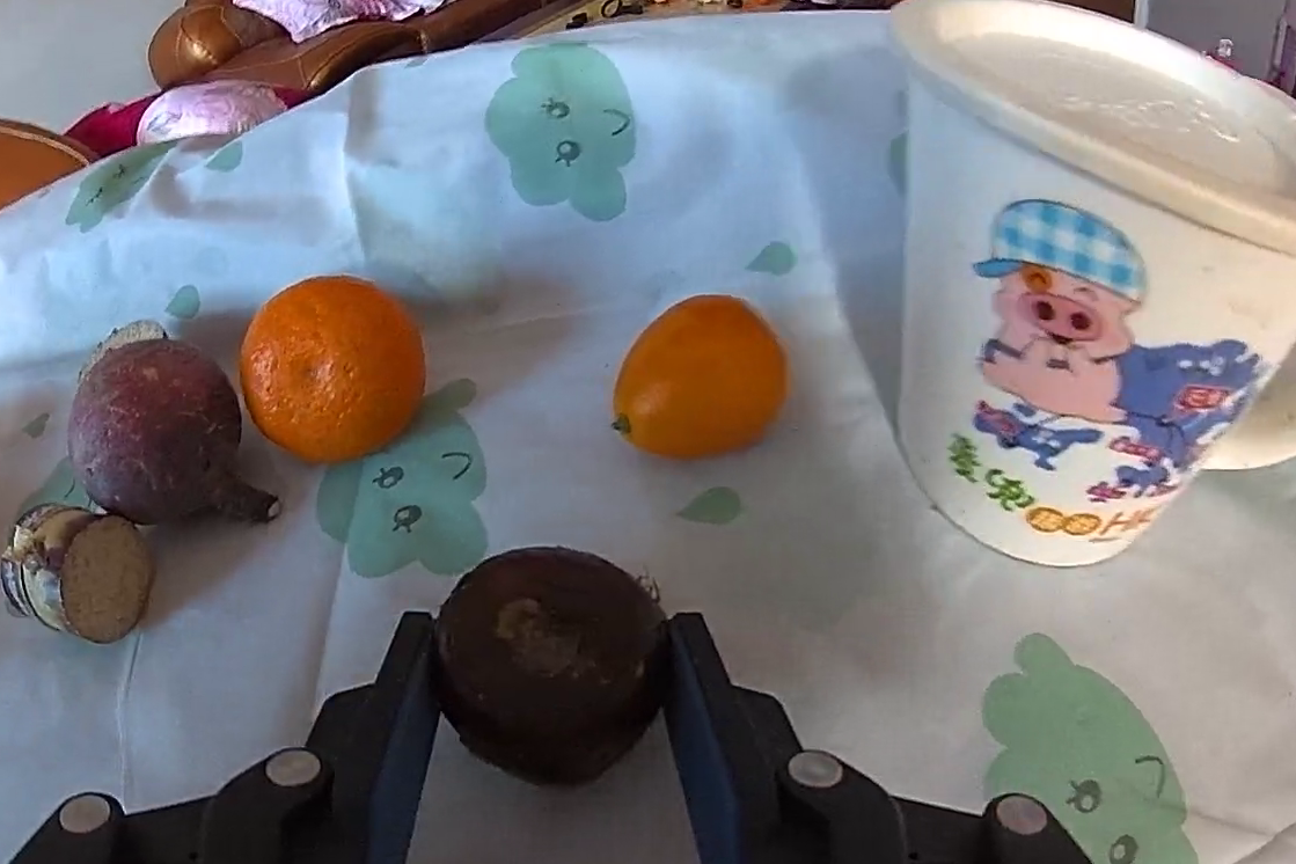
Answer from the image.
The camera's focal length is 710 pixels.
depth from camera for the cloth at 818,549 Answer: roughly 14.1 centimetres
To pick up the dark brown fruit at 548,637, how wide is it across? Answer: roughly 3.5 centimetres
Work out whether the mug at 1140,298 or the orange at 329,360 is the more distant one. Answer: the orange
